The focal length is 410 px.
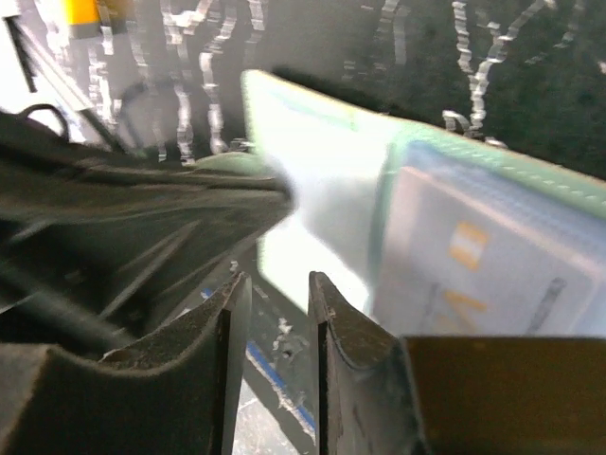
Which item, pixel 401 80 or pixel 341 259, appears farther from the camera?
pixel 341 259

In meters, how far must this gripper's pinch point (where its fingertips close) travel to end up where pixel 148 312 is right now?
0.053

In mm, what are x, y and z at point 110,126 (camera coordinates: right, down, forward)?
(-167, -87, 352)

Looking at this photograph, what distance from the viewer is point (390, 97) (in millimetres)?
118

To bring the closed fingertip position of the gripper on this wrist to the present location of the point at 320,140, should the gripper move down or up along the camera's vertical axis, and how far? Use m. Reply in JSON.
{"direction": "up", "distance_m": 0.049}

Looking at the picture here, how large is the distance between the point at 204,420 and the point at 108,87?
308mm

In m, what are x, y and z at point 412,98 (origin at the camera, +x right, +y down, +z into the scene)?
(0.030, -0.035, 0.113)

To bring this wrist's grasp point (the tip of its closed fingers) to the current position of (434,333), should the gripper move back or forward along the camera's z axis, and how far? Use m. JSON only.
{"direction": "back", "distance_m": 0.027}

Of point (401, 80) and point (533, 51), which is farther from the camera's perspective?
point (401, 80)

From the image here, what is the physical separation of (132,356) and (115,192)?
7.3 cm

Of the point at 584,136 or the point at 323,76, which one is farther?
the point at 323,76

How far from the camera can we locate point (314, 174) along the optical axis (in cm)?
15.1

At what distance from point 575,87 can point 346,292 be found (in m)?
0.108

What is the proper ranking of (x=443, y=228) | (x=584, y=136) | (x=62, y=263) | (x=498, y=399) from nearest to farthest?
1. (x=498, y=399)
2. (x=584, y=136)
3. (x=443, y=228)
4. (x=62, y=263)

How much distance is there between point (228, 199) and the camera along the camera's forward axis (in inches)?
5.78

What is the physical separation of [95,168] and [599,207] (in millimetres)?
142

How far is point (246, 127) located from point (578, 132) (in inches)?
5.13

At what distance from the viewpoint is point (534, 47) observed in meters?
0.086

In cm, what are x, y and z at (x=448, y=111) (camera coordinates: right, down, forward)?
(3.7, -3.0, 10.6)

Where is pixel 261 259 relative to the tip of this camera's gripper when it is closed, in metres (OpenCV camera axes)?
(-0.013, -0.002, 0.072)

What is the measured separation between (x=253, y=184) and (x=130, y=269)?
0.182 ft

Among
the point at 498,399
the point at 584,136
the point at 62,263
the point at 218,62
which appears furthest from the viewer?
the point at 218,62

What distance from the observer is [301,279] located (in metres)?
0.195

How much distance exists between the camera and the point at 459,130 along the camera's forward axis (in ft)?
0.348

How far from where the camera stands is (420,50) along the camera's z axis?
0.105 metres

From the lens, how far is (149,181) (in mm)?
145

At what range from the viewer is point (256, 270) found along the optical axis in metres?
0.235
